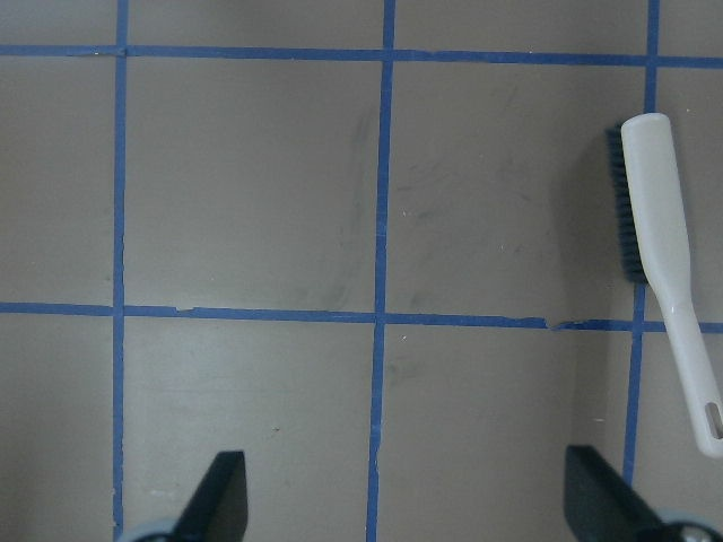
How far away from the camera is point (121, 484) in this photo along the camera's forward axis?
0.502m

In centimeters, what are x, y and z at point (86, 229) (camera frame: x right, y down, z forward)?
(-25.6, -4.0, 48.5)

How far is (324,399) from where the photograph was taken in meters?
0.491

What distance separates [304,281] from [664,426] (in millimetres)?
360

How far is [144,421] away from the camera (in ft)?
1.629

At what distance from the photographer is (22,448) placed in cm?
50.1

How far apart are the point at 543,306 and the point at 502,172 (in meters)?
0.128

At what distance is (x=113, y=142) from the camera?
0.479 metres

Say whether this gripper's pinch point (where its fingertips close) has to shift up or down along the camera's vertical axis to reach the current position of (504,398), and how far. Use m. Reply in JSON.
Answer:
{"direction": "down", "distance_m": 0.059}

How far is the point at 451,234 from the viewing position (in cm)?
47.8

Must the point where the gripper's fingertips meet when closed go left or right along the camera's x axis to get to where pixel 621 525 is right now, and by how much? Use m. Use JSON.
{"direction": "right", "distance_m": 0.044}

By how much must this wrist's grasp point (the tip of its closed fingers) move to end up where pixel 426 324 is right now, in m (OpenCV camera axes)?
(0.046, -0.010, 0.324)

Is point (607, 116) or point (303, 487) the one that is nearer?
point (607, 116)

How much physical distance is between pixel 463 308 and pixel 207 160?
0.271m

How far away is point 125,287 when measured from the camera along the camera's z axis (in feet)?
1.600

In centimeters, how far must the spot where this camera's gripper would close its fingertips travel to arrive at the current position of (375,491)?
36.8

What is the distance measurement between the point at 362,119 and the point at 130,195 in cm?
22.3

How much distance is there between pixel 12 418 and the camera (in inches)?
19.65

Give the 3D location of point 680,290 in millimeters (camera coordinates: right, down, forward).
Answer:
(256, 14, 422)

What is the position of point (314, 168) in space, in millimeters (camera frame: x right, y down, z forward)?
(-44, -95, 476)

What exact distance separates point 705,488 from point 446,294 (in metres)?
0.305

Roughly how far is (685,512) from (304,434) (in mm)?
366

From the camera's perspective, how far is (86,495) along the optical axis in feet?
1.650
